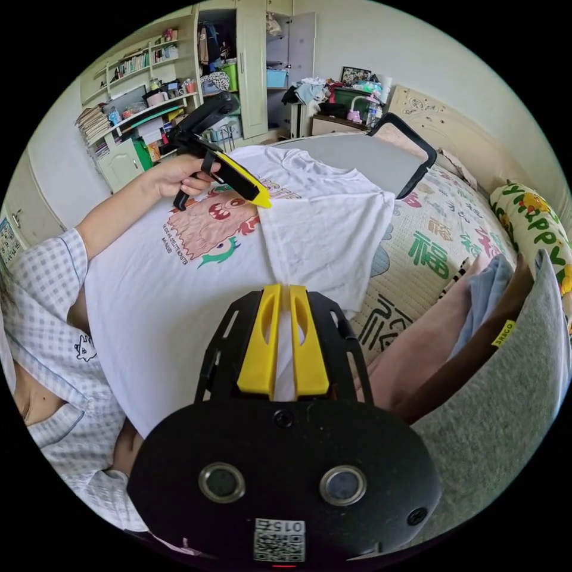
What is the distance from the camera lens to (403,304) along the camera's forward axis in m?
0.209

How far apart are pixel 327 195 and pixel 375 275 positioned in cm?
18.4

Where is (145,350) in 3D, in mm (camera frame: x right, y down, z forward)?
(-174, 73, 154)

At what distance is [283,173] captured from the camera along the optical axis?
344mm

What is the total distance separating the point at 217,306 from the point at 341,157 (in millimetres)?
606

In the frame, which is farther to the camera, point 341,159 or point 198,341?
point 341,159

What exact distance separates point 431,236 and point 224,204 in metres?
0.449

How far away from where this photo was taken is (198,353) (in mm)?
160

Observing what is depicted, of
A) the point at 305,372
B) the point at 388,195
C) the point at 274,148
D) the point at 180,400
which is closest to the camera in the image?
the point at 305,372

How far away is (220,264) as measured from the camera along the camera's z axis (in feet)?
0.707

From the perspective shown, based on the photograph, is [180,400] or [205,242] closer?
[180,400]

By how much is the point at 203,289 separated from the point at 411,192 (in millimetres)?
611

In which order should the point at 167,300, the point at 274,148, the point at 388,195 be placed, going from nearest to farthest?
1. the point at 167,300
2. the point at 388,195
3. the point at 274,148

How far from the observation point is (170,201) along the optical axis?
0.300 meters

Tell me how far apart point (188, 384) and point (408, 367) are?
0.228m

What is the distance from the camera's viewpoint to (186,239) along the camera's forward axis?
0.240m

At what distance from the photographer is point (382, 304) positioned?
0.208m

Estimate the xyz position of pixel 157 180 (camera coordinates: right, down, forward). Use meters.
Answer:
(-0.236, -0.199, 0.210)

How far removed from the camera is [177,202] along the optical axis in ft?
0.841

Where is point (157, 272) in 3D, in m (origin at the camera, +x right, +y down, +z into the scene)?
(-0.198, -0.027, 0.208)

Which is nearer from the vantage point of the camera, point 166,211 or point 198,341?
point 198,341

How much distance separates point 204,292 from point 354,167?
0.532 metres

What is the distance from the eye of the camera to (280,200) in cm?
28.5
